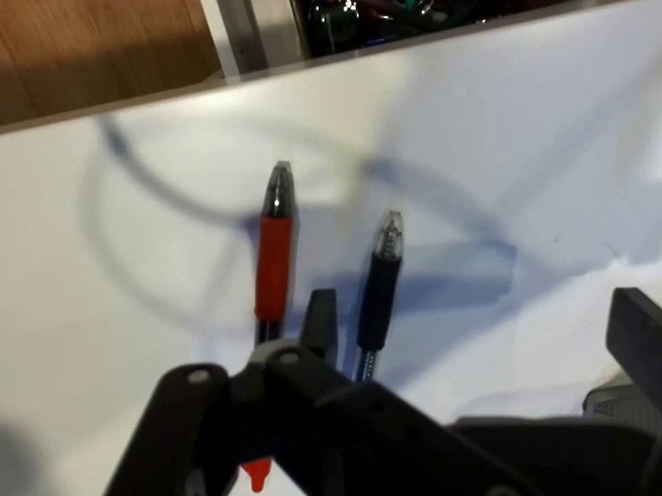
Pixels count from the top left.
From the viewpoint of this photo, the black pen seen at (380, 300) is 18 cm away.
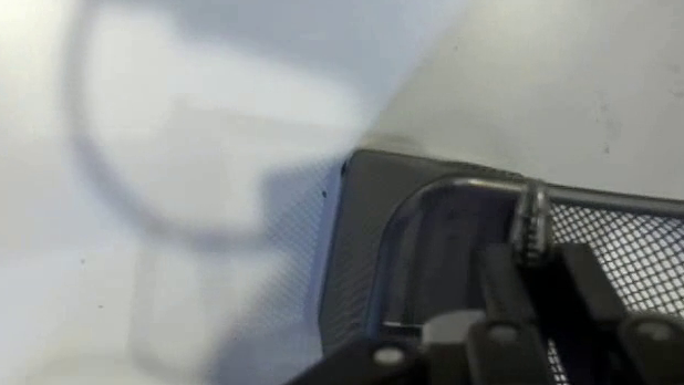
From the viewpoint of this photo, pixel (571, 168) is 31 cm away.
